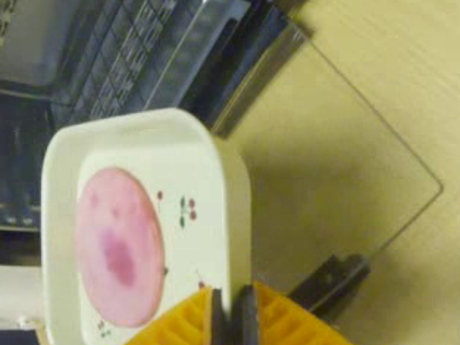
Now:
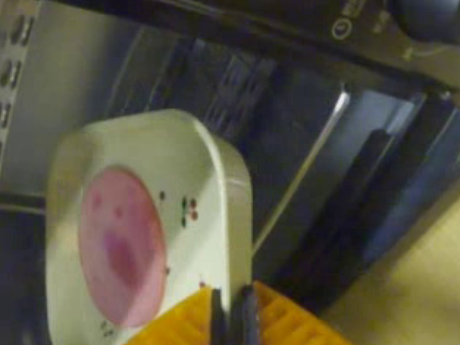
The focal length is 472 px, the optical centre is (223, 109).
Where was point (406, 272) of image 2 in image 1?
[254, 129]
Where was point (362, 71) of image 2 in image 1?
out of view
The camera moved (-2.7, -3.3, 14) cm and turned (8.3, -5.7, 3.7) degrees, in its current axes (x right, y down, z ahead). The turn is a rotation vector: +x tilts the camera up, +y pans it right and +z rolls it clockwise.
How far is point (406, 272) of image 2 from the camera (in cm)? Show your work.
In image 1: (254, 129)
Lens distortion: too large to triangulate
Depth by eye ≈ 20.1 cm
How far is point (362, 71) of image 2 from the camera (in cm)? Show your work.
In image 1: out of view, so can't triangulate
Depth by eye ≈ 13.3 cm
